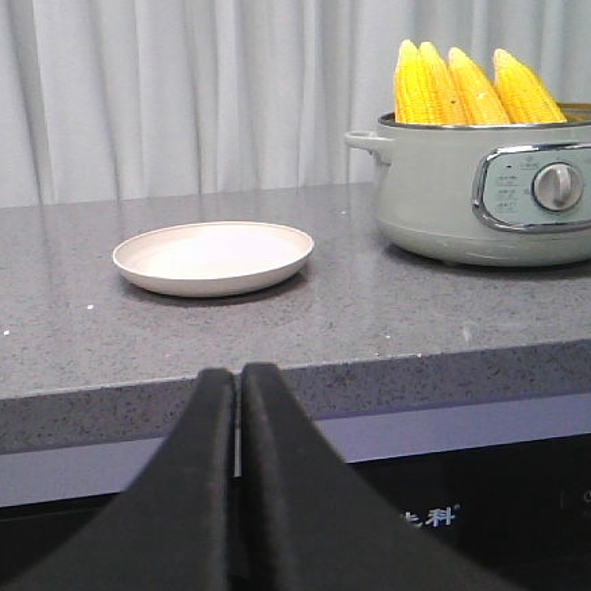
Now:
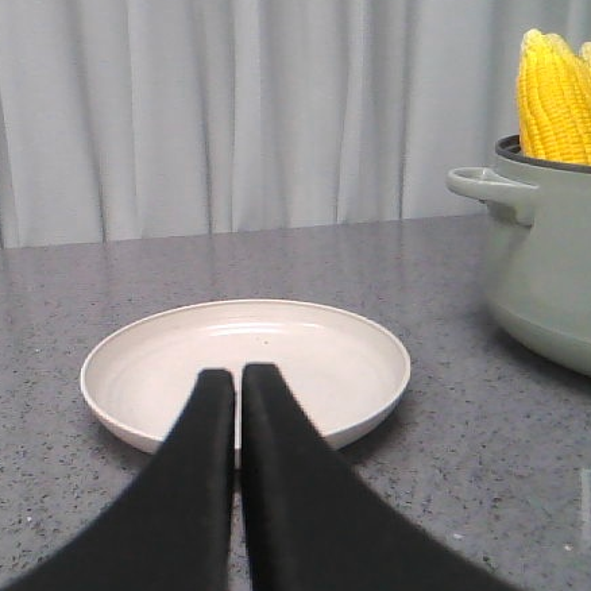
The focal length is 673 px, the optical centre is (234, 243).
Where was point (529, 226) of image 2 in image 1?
[389, 164]
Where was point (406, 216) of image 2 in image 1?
[352, 180]
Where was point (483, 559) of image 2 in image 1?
[329, 323]
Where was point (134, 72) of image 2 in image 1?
[141, 70]
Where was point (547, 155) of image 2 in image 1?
[406, 121]
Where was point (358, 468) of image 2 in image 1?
[274, 297]
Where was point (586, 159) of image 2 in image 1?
[429, 123]
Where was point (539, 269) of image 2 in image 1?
[393, 189]
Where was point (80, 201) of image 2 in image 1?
[100, 169]
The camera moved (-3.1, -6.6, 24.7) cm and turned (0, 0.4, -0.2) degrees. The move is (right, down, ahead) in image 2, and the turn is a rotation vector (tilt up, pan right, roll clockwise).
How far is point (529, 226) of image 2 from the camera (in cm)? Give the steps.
Match in image 1: (389, 164)
Lens distortion: small
Without the rotation = (389, 164) rotated by (0, -0.4, 0.2) degrees = (384, 165)
Disparity in x = 384 - 529 = -145 px
Pixels from centre = 384 - 234 = 150 px
Depth = (focal length * move right - pixels from centre * move ahead) / disparity = (673 * (-3.1) - 150 * 24.7) / (-145) = (-2086.3 - 3705) / (-145) = -5791.3 / (-145) = 39.9 cm
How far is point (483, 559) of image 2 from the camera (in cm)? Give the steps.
Match in image 1: (329, 323)
Lens distortion: small
Without the rotation = (329, 323) rotated by (0, -0.4, 0.2) degrees = (324, 323)
Disparity in y = 323 - 559 = -236 px
Pixels from centre = 323 - 243 = 80 px
Depth = (focal length * move down - pixels from centre * move ahead) / disparity = (673 * (-6.6) - 80 * 24.7) / (-236) = (-4441.8 - 1976) / (-236) = -6417.8 / (-236) = 27.2 cm
